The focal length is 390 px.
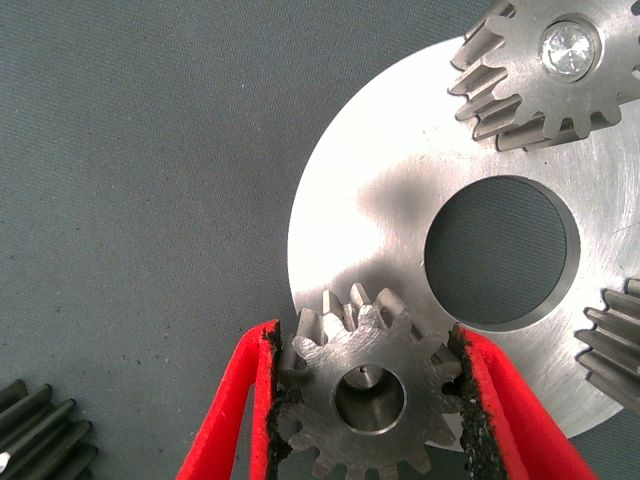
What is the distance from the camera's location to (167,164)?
0.126m

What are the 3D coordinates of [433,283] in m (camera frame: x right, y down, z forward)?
(0.036, 0.013, 0.131)

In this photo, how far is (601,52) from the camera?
9.2 centimetres

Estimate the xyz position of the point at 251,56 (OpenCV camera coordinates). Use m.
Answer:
(-0.024, -0.060, 0.123)

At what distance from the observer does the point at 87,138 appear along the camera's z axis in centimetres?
12.5

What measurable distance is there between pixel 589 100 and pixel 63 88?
0.151 meters

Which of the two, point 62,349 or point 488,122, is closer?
point 488,122

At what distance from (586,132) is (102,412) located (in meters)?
0.172

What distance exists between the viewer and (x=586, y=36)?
9.2 centimetres

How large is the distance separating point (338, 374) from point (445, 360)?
22 mm

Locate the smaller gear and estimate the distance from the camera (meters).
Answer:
(365, 390), 0.089 meters

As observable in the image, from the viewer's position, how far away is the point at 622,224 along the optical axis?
0.404 feet

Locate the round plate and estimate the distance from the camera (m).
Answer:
(361, 216), 0.122 m

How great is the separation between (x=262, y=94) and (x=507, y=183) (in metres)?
0.085

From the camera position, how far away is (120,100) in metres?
0.124

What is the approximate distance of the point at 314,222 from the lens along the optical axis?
122mm

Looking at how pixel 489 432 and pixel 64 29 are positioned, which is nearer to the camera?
pixel 489 432

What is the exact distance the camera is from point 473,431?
0.240ft

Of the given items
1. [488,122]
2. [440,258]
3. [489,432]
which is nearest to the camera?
[489,432]
